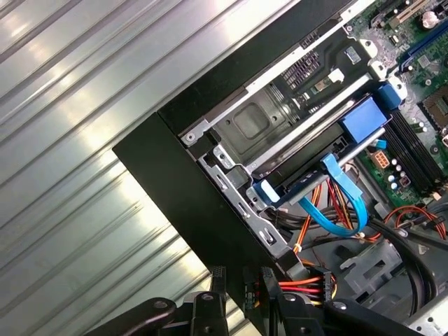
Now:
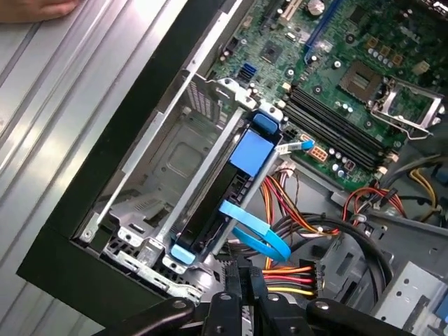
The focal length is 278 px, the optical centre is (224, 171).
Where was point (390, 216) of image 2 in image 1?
[434, 238]
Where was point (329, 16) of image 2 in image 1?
[437, 34]
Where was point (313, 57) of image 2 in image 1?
[410, 67]
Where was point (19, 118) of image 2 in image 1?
[107, 24]
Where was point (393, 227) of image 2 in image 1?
[433, 248]
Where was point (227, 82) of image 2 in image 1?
[367, 44]
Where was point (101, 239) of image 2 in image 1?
[201, 146]
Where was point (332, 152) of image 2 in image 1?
[394, 162]
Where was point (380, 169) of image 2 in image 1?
[434, 194]
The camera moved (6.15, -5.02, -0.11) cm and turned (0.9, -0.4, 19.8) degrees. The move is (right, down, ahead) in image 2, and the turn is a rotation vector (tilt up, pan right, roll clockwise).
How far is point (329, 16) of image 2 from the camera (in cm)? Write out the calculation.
Match in image 1: (437, 34)
Lens distortion: small
Corrected for the turn = (437, 34) rotated by (-0.9, 0.4, -19.8) degrees = (380, -25)
Disparity in x = 380 − 329 = 51 px
Pixels from centre = 380 − 224 = 156 px
Depth = (focal length × move right − pixels from centre × move ahead) / disparity = (278 × 6.15 − 156 × (-0.11)) / 51 = (1709.7 − (-17.16)) / 51 = 1726.86 / 51 = 33.9 cm
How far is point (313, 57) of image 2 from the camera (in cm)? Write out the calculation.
Match in image 1: (410, 67)
Lens distortion: small
Corrected for the turn = (410, 67) rotated by (-0.9, 0.4, -19.8) degrees = (366, 15)
Disparity in x = 366 − 313 = 53 px
Pixels from centre = 366 − 224 = 142 px
Depth = (focal length × move right − pixels from centre × move ahead) / disparity = (278 × 6.15 − 142 × (-0.11)) / 53 = (1709.7 − (-15.62)) / 53 = 1725.32 / 53 = 32.6 cm
